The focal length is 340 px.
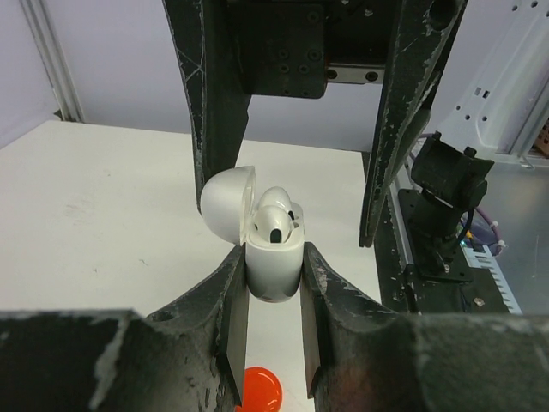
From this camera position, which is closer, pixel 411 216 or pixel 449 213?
pixel 449 213

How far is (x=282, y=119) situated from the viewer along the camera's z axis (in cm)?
75.8

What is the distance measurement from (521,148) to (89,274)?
0.827 meters

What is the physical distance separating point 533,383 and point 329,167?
0.628 metres

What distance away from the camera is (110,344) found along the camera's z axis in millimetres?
32

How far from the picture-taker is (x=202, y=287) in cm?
9.5

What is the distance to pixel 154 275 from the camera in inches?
16.47

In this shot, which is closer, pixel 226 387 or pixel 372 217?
pixel 226 387

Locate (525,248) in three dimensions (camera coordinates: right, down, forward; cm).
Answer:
(36.6, 6.4, 49.3)

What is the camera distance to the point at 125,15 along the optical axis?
66.1cm

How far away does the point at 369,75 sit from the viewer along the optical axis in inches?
6.20

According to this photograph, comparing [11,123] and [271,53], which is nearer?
[271,53]

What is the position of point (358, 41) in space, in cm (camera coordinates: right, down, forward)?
(3.5, -7.3, 14.8)

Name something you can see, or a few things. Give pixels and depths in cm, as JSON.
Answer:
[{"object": "white charging case", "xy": [274, 263], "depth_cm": 10.9}]

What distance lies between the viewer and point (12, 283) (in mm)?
398

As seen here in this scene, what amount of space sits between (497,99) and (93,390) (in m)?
0.451

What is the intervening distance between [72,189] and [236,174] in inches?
21.22

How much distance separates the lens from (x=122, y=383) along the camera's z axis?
0.033 metres
